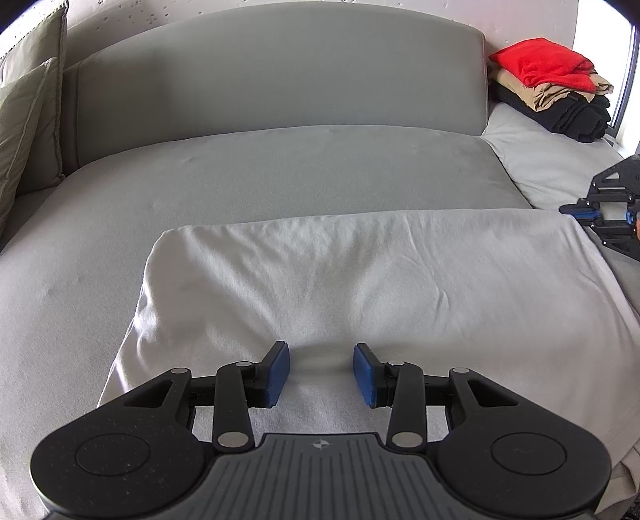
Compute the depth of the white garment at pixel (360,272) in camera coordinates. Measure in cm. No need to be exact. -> 21 cm
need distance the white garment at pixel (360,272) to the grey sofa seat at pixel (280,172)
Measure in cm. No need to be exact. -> 18 cm
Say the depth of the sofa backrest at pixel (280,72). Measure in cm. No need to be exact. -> 42 cm
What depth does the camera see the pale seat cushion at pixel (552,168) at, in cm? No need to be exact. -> 34 cm
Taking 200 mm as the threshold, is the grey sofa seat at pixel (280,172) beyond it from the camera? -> Yes
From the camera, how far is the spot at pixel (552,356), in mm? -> 153 mm
